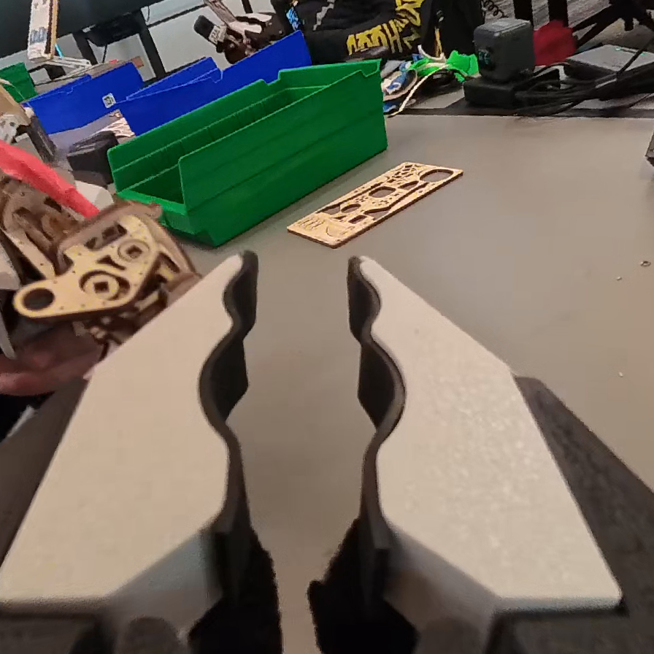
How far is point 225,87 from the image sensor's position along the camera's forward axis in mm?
871

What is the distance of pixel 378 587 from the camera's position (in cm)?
7.8

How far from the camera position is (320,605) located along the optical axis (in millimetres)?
251

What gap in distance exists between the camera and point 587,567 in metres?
0.067

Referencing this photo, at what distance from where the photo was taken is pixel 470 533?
2.79 inches

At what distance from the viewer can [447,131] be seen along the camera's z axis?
721mm

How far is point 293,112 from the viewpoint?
2.029 feet

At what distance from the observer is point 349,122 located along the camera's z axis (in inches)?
26.61
